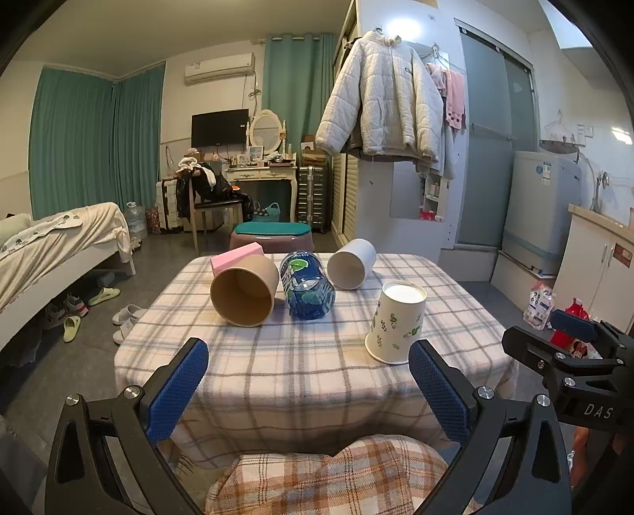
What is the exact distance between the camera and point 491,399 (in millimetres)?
56

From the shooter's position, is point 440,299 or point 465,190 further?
point 465,190

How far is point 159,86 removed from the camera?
2.150 m

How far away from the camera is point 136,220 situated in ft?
7.476

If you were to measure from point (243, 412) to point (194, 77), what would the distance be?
341.3 cm

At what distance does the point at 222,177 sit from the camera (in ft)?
6.405

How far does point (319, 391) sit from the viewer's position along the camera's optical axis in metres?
0.230

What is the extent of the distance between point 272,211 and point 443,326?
6.679 ft

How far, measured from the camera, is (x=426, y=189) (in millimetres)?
1548

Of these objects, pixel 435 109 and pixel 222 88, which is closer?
pixel 435 109

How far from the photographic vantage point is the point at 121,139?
2420mm

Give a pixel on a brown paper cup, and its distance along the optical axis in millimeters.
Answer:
(244, 291), 388 millimeters

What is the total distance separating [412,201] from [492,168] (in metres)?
0.689

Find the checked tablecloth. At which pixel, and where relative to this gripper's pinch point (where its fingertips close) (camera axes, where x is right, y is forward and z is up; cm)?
[297, 372], offset (-1.1, 12.2, -7.8)

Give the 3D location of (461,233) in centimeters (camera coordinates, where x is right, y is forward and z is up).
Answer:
(107.9, 146.3, 26.2)

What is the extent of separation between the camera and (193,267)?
0.503 metres

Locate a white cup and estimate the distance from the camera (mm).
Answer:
[351, 264], 411 mm

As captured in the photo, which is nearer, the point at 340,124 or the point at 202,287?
the point at 202,287

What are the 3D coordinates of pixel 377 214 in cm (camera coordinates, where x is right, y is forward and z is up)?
(40.6, 136.0, 33.1)

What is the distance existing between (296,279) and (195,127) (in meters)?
3.036

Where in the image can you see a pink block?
[236,254]

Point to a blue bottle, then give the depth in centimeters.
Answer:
[307,291], 32.6 centimeters
